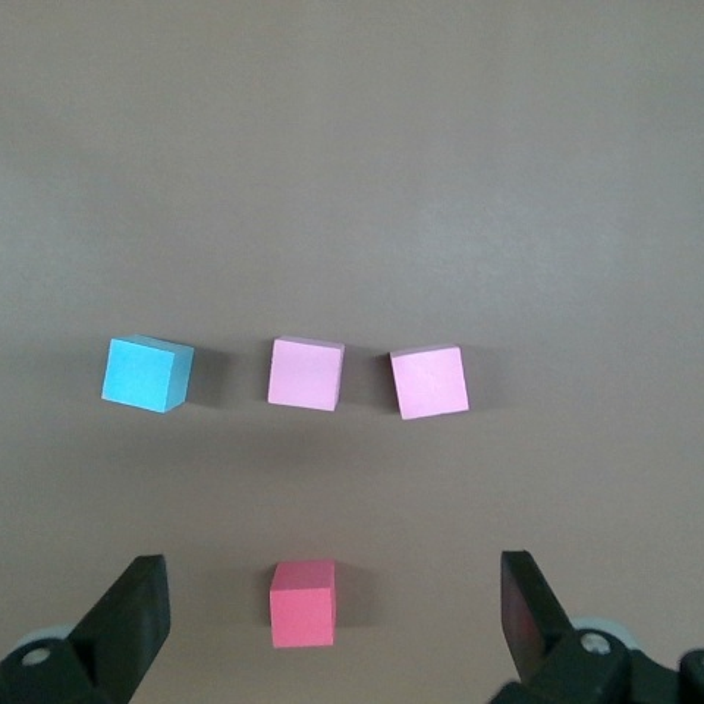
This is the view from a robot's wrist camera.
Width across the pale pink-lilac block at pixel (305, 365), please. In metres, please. 0.062 m
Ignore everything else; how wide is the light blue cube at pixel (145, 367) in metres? 0.075 m
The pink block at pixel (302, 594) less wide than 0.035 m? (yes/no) No
